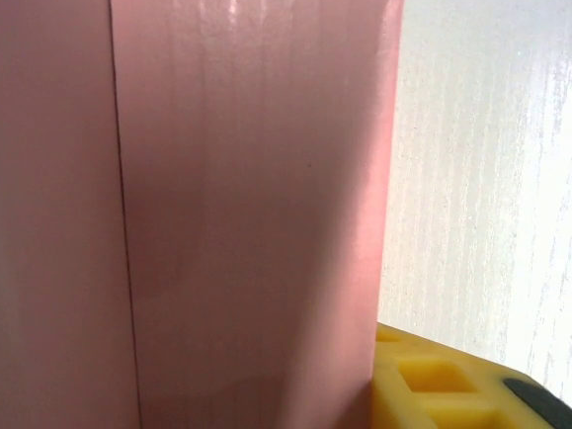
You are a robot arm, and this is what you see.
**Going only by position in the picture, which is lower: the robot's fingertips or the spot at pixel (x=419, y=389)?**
the spot at pixel (x=419, y=389)

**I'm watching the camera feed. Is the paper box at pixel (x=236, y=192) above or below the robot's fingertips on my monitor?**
above

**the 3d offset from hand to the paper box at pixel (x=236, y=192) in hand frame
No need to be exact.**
4 millimeters to the left; 46 millimeters up; 16 millimeters back

